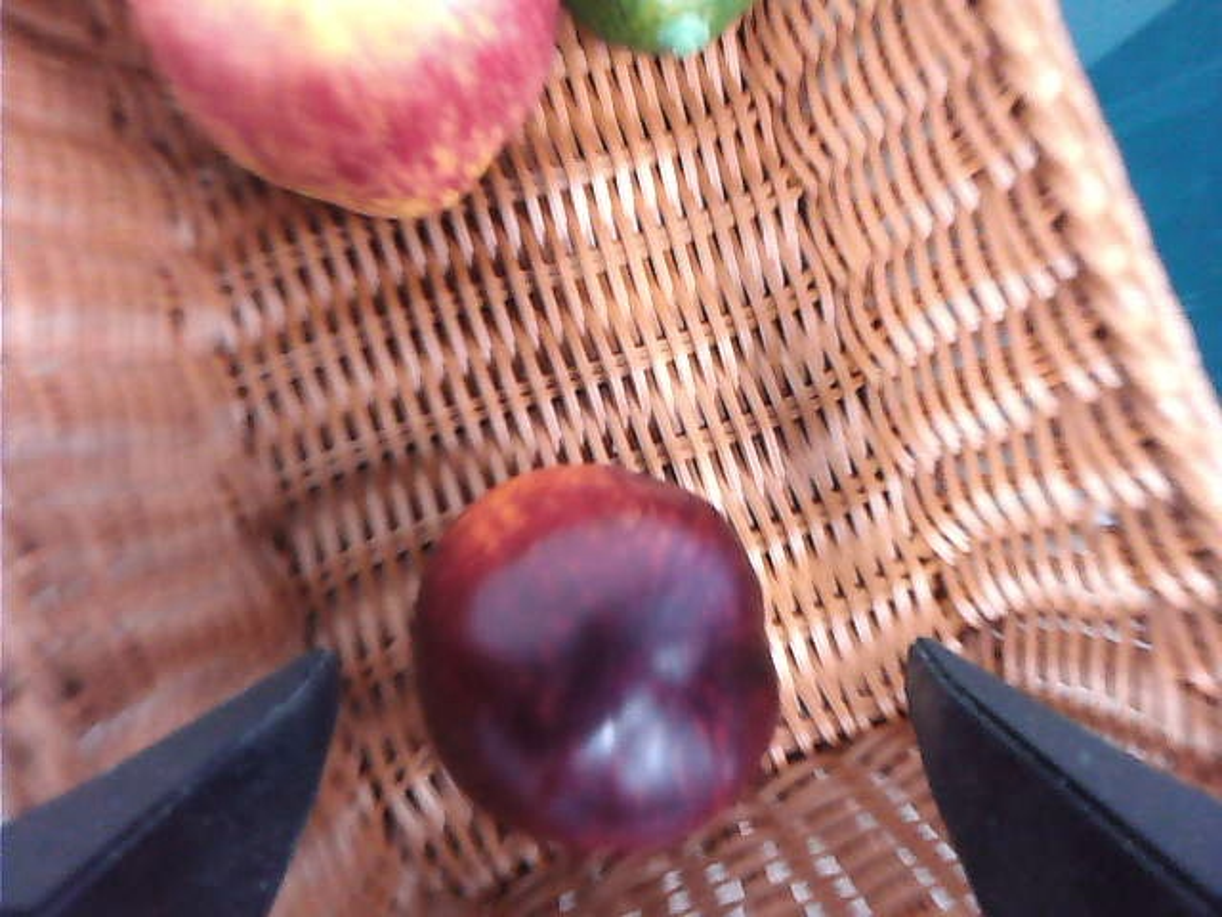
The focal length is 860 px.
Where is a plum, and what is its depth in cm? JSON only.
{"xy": [596, 656], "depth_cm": 12.5}
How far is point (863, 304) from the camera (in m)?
0.191
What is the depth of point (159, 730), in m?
0.138
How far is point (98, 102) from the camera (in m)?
0.171
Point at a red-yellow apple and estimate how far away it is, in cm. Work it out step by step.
Pixel: (354, 86)
Opposite edges: (186, 108), (533, 108)
Size in pixels = 533 − 186 = 347 px
Actual size ≈ 5.8 cm
Distance from the camera = focal length × actual size / size in pixels = 860 × 5.8 / 347 = 14.4 cm
